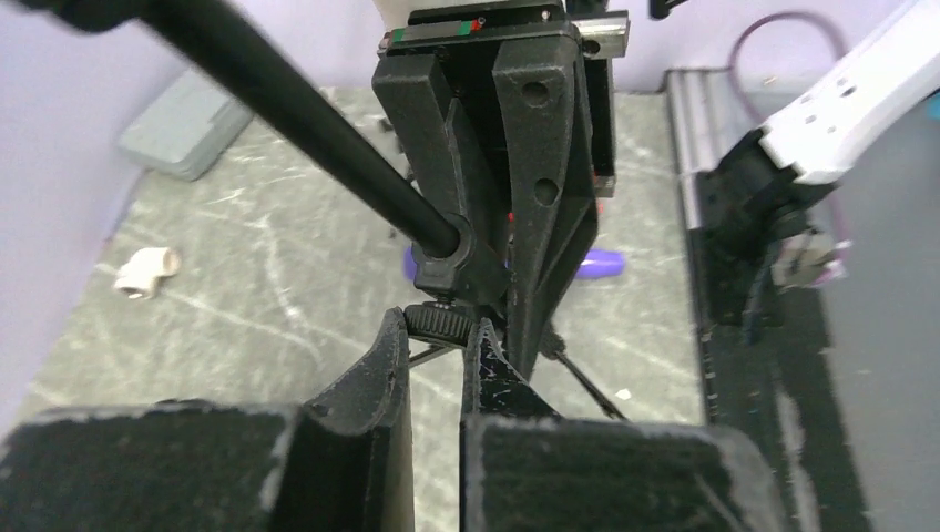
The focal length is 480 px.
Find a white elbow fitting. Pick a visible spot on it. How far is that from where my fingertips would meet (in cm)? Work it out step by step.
Where the fingertips would meet: pixel (449, 325), depth: about 14.9 cm
White elbow fitting: pixel (151, 265), depth: about 55.0 cm
Ahead = object depth - fingertip depth = 55.0 - 14.9 = 40.1 cm
Right of the fingertips: about -36.2 cm
Down from the fingertips: about -2.2 cm
Straight-line distance = sqrt(ahead^2 + right^2 + down^2) = sqrt(40.1^2 + (-36.2)^2 + (-2.2)^2) = 54.1 cm
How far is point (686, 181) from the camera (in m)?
0.579
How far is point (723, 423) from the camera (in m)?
0.445
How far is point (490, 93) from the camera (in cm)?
15.5
